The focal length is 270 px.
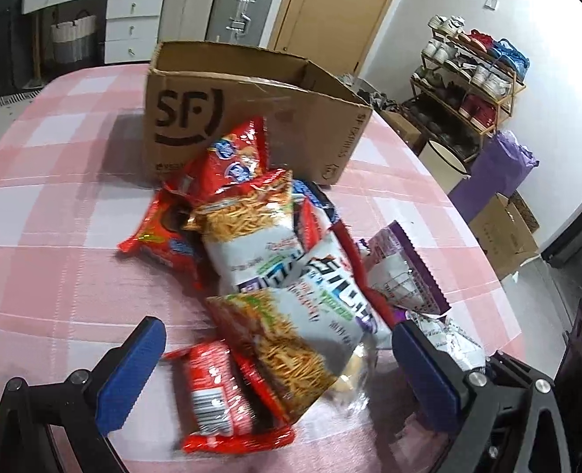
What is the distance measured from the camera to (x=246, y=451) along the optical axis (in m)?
0.144

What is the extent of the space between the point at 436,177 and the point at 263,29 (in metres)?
1.729

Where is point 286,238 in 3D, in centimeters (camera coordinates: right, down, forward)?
(-0.3, 0.2, 19.8)

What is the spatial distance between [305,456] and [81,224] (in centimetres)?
31.0

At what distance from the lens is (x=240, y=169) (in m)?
0.237

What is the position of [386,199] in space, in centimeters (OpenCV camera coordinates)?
(15.8, -6.2, 42.8)

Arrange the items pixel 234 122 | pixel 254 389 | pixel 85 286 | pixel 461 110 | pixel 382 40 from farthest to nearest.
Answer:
pixel 382 40
pixel 461 110
pixel 234 122
pixel 85 286
pixel 254 389

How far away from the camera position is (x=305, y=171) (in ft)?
1.105

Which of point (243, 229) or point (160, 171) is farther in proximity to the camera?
point (160, 171)

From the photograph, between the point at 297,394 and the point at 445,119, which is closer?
the point at 297,394

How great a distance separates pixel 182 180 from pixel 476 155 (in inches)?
87.50

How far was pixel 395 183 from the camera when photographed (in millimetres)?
474

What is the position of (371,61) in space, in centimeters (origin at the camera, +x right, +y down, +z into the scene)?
(109.1, -233.9, 299.6)

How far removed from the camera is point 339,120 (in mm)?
287

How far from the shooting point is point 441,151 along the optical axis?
159.4 centimetres

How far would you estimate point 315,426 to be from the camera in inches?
7.20

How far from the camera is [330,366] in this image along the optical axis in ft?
0.521

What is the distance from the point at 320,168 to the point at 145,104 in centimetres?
22.1

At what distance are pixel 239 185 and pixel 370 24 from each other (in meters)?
3.664

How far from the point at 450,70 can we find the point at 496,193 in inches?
43.38

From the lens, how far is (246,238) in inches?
7.42

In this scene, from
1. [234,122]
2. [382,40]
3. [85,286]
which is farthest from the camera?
[382,40]

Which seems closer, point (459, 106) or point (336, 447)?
point (336, 447)
